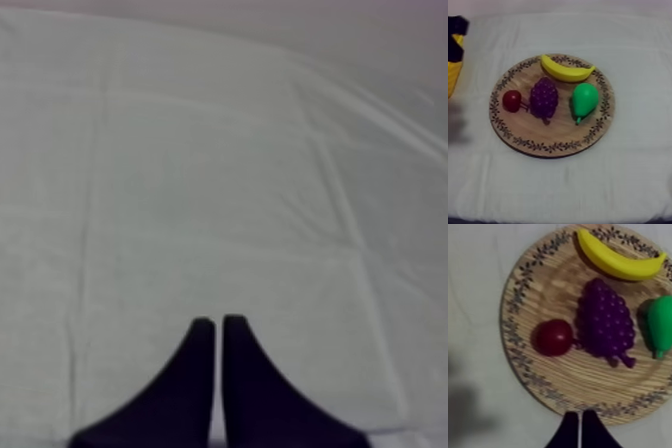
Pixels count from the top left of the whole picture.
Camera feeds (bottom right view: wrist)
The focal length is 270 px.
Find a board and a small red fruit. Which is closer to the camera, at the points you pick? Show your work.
Board: pixel (541, 299), depth ≈ 38.5 cm
Small red fruit: pixel (553, 337), depth ≈ 34.5 cm
Compare the depths: 34.5 < 38.5
Closer to the camera: small red fruit
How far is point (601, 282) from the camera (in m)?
0.383
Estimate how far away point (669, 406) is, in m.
0.433
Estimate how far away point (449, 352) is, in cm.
35.1
